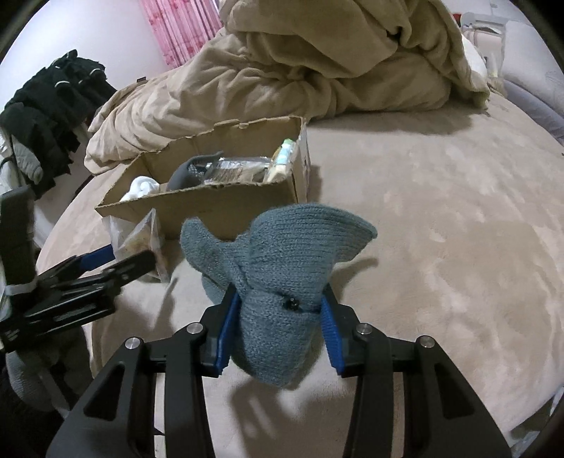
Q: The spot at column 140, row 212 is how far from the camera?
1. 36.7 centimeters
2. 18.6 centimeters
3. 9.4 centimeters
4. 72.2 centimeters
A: 2
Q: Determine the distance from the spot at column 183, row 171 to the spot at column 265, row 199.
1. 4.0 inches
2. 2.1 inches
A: 1
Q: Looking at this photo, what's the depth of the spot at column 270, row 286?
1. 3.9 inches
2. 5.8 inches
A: 1
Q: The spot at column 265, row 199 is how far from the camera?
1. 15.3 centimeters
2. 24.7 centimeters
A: 1
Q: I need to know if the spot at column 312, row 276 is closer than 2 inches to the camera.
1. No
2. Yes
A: 1
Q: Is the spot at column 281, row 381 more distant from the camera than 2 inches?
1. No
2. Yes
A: 2
